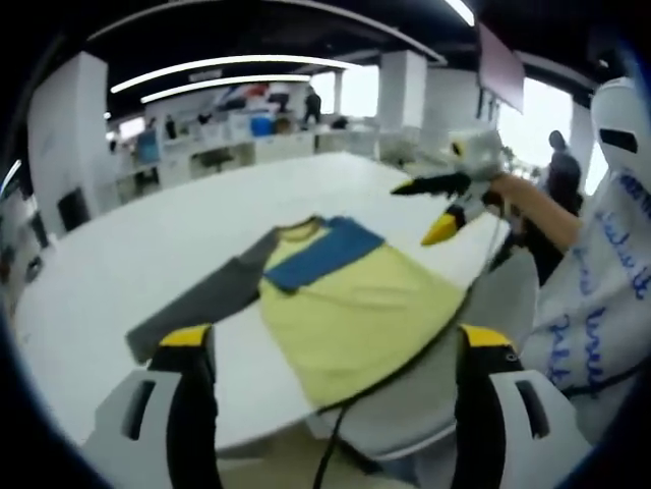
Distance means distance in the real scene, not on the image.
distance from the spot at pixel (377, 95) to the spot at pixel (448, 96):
161 cm
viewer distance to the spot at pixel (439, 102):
373 cm
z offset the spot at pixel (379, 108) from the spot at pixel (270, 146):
180 cm
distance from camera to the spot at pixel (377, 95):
402 cm
